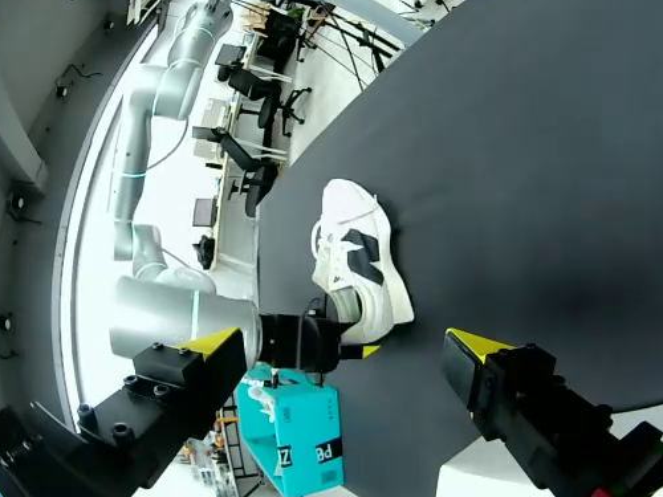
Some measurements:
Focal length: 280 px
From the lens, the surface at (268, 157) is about 339.4 centimetres away.
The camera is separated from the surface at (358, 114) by 61.1 centimetres.
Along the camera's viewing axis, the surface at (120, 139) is 44.2 centimetres out.
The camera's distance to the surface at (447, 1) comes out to 116.2 centimetres.
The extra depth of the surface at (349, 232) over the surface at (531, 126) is 18.3 centimetres.
